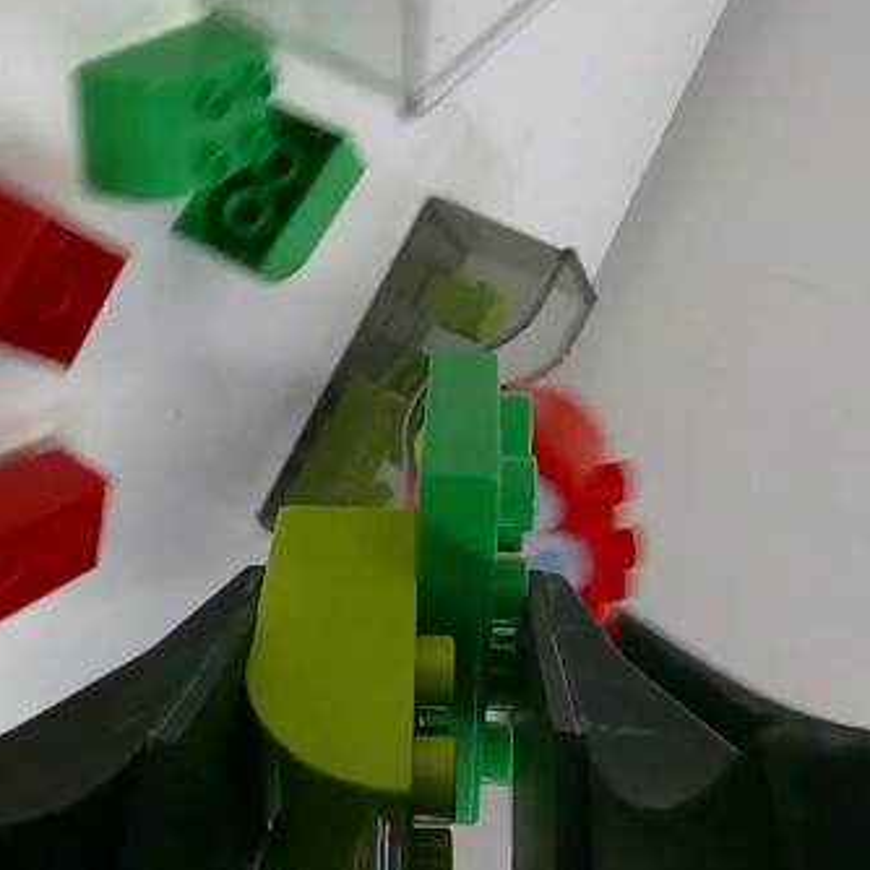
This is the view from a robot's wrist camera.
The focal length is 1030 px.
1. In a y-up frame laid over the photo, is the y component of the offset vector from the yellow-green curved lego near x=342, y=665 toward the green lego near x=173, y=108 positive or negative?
positive
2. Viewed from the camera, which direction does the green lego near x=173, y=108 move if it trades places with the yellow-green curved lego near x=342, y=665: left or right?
right
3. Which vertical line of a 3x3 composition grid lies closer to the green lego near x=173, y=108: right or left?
left
